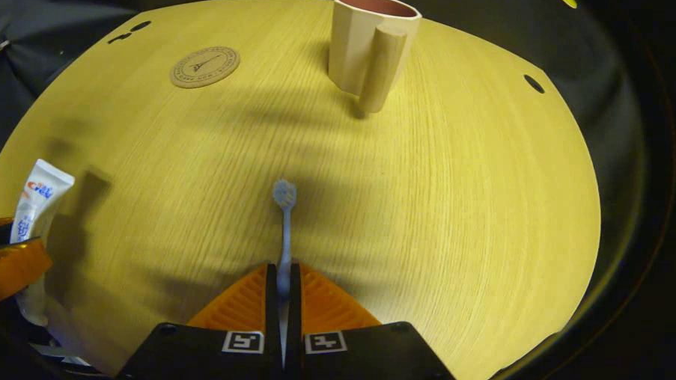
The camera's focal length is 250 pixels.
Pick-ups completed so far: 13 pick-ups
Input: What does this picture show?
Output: A gripper with orange and black fingers is at a toothbrush on a wooden table, with a mug, a round coaster and a tube of toothpaste nearby.
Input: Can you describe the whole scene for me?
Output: A light wooden tabletop with rounded edges fills most of the view, with dark surroundings beyond it. A mug with a chunky handle stands near the far side, a round coaster lies to its left, and a toothpaste tube is at the left edge held by something orange. In the foreground, a gripper with orange and black fingers is at a pale blue toothbrush.
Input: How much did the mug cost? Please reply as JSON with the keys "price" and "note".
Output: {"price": null, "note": "The photo doesn't show what the mug cost, so I can't tell."}
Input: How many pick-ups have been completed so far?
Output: 13 pick-ups have been completed so far.
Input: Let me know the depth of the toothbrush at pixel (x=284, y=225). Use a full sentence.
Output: Along the camera's viewing axis, the toothbrush at pixel (x=284, y=225) is 16.3 centimetres out.
